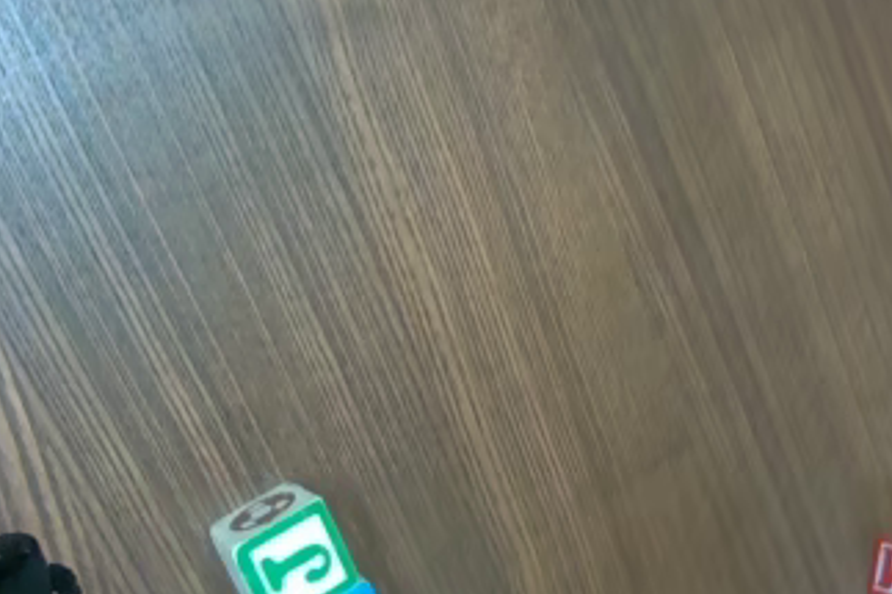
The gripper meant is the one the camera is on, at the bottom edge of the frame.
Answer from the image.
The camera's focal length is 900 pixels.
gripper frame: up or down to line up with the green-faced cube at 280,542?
Down.

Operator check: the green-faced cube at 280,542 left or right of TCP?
Left.

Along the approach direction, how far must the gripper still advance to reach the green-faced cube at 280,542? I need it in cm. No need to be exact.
Roughly 12 cm.

